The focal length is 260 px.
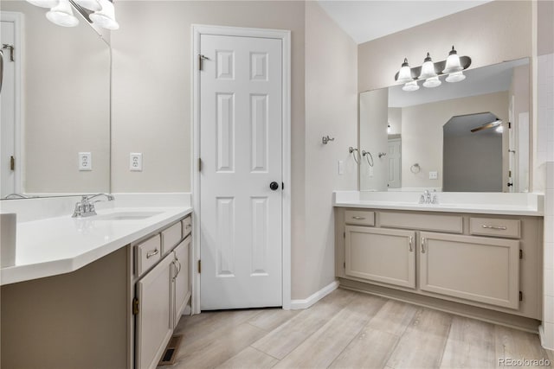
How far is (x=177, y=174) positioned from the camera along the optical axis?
191 cm

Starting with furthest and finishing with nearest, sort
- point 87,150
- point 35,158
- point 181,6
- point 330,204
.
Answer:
point 330,204
point 181,6
point 87,150
point 35,158

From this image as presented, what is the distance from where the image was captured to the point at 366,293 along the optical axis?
233 cm

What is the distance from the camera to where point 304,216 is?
2051mm

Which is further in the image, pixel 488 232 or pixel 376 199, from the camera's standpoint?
pixel 376 199

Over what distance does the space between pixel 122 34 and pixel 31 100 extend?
36.9 inches

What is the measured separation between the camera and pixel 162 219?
50.7 inches

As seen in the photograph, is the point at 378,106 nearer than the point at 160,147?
No

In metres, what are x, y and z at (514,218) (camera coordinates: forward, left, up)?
(1.72, -1.54, -0.22)

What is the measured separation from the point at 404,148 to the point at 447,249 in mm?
1022

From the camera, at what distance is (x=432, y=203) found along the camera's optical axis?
2.30 metres

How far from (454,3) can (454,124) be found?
3.23 feet

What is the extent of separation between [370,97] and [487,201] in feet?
4.60

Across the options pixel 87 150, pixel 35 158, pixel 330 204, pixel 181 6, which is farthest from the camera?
pixel 330 204

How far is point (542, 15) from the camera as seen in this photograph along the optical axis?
6.06 ft

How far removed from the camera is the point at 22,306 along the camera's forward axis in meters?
0.84

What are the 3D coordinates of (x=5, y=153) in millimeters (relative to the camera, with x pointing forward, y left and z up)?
(1055, 1083, 124)

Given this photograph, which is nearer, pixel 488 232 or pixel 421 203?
pixel 488 232

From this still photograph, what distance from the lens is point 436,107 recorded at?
94.1 inches

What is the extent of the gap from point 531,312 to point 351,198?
4.74ft

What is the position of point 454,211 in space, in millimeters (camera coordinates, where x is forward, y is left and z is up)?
(1881, -1259, -191)

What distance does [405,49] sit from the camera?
2529mm

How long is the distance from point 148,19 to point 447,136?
258cm
